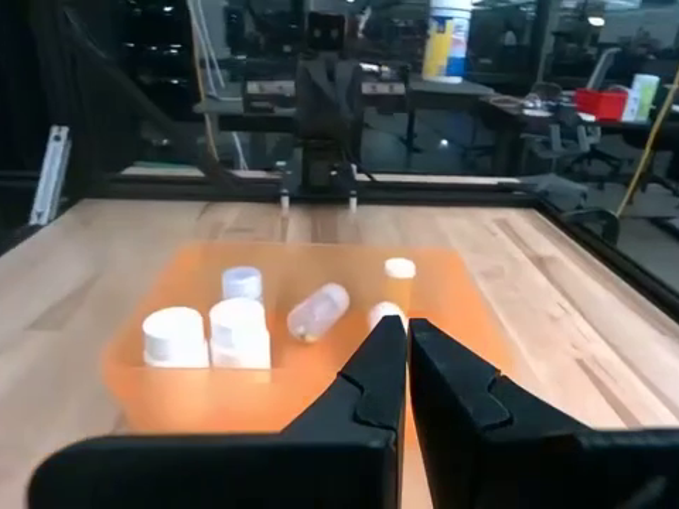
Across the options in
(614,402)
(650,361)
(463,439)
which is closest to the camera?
(463,439)

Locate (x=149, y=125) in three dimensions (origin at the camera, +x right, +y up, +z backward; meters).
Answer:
(-0.311, 0.212, -0.769)

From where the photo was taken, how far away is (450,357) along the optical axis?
8.0 centimetres

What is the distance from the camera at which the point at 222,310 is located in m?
0.322

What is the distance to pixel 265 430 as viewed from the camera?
0.991 ft

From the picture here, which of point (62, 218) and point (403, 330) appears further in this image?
point (62, 218)

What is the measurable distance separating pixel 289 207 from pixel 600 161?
10.883ft

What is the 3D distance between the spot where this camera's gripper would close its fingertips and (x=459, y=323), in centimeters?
30.1

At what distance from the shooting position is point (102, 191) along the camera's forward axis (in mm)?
751

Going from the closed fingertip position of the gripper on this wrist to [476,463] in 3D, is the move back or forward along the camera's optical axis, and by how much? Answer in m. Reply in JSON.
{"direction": "back", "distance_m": 0.050}

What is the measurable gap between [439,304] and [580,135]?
2.745m

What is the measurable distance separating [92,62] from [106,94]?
0.047 metres

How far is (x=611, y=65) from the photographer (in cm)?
292.8

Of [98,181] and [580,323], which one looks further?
[98,181]

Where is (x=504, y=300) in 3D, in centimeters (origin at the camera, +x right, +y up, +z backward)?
(18.1, -5.0, -49.1)

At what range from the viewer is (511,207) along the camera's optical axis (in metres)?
0.774

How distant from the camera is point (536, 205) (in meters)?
0.777

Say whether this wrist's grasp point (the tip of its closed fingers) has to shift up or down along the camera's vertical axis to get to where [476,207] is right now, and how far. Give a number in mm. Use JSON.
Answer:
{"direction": "up", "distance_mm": 100}

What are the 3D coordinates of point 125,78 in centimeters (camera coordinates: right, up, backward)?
(-32.2, 26.6, -70.7)

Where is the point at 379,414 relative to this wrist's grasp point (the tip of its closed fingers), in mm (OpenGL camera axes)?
(-12, -3, 47)

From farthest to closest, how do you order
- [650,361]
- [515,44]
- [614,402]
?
[515,44], [650,361], [614,402]

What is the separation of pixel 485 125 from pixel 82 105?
9.057 ft

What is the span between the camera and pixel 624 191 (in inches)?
128.76

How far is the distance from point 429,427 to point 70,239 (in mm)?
638

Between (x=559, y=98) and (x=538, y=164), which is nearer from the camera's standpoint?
(x=559, y=98)

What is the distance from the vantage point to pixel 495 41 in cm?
320.0

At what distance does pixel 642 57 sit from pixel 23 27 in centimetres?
360.2
